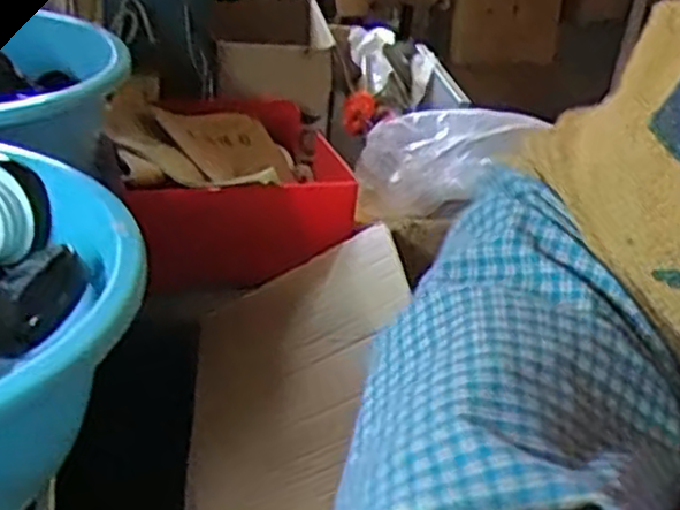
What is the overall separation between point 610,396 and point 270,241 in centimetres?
78.3

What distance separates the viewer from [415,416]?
248 mm

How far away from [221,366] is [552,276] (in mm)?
566

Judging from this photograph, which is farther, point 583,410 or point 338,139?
point 338,139

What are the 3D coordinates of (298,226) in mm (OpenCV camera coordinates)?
(-49, -34, 1027)

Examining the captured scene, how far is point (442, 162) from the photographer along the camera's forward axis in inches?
46.55

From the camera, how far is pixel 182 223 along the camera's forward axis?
950 millimetres

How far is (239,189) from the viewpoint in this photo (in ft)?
2.992

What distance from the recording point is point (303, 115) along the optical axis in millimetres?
1239

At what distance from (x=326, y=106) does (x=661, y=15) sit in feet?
3.771

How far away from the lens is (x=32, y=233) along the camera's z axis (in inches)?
23.30

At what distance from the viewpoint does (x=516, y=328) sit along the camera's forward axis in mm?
269

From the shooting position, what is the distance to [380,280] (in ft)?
2.763

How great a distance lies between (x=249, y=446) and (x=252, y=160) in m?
0.463

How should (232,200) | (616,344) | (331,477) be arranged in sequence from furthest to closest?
(232,200) > (331,477) > (616,344)

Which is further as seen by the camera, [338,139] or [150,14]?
[338,139]

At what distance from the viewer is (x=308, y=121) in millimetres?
1274

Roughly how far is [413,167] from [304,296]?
0.344 meters

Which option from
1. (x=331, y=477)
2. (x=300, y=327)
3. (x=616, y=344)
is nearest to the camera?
(x=616, y=344)

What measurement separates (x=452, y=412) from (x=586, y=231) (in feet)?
0.343

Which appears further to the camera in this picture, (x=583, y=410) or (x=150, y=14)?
(x=150, y=14)

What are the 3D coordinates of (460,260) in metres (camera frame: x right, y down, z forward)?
(0.044, 0.002, 0.319)

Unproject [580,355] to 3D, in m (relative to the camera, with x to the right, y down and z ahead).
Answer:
(0.073, 0.030, 0.267)
